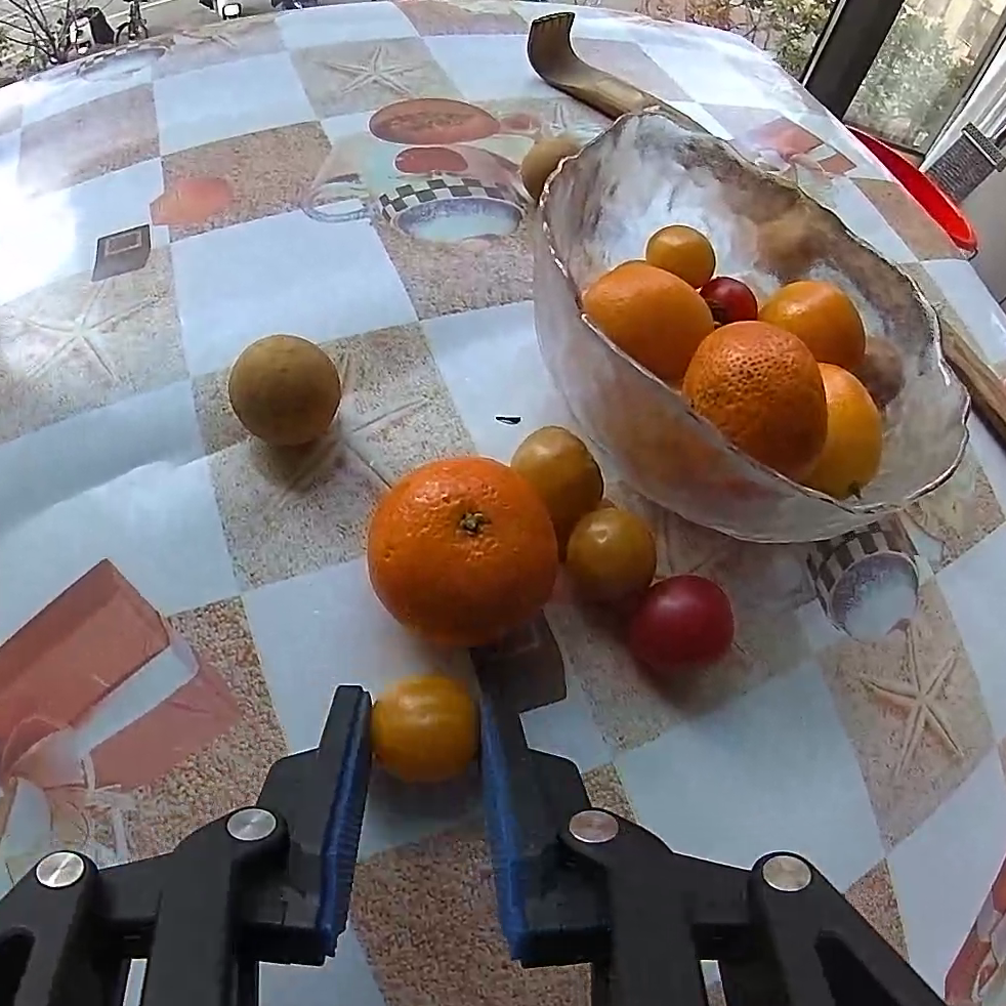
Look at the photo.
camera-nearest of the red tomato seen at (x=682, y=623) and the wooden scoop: The red tomato.
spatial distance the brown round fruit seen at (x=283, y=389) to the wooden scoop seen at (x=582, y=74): 9.5 inches.
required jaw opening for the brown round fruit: 1.0 inches.
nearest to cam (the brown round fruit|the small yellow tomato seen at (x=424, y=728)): The small yellow tomato.
